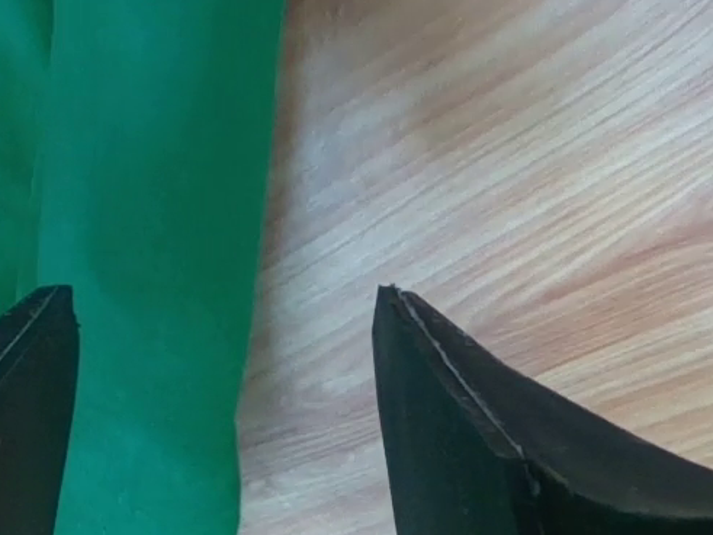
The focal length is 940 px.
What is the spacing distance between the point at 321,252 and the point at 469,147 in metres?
0.037

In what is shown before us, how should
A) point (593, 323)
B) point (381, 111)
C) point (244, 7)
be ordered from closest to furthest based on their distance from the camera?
point (244, 7)
point (381, 111)
point (593, 323)

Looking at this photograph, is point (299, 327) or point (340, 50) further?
point (299, 327)

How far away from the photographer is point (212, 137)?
16.1 centimetres

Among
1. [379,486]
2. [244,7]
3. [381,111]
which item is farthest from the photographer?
[379,486]

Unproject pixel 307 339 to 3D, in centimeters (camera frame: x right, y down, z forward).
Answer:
(-1.1, 1.5, 20.3)

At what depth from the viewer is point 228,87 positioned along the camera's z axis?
0.157m

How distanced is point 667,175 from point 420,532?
0.296 feet

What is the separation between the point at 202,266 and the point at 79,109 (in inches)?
1.44

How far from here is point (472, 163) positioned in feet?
0.581

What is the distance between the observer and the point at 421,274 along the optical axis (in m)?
0.192

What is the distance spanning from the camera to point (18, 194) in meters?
0.186

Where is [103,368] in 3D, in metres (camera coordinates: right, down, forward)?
(-0.050, 0.020, 0.181)

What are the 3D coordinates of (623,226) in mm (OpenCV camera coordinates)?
(49, -8, 182)

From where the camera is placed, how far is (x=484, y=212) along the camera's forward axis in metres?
0.183

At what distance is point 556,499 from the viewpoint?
69 mm

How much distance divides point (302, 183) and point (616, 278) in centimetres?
6.3

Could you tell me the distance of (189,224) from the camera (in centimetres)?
16.8

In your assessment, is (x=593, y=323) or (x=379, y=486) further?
(x=379, y=486)

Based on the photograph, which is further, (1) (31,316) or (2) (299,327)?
(2) (299,327)

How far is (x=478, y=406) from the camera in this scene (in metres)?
0.096

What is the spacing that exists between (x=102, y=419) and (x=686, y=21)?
13.0cm
